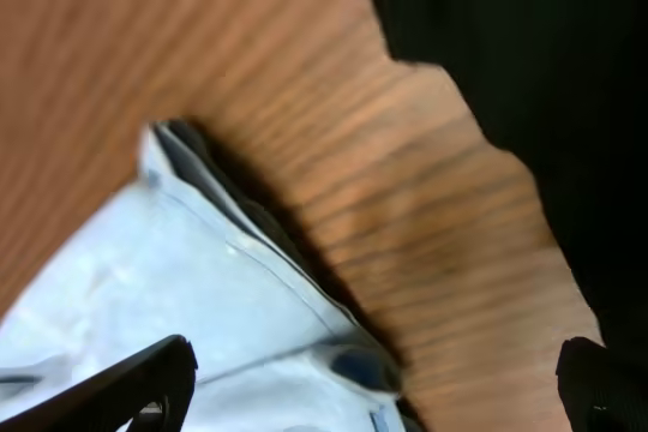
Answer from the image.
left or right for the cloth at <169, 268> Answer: Left.
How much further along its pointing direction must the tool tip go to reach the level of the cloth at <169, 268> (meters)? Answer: 0.075 m.
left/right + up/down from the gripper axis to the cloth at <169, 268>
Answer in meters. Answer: Left 0.092 m; down 0.022 m.
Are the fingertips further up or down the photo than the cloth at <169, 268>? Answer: Down.
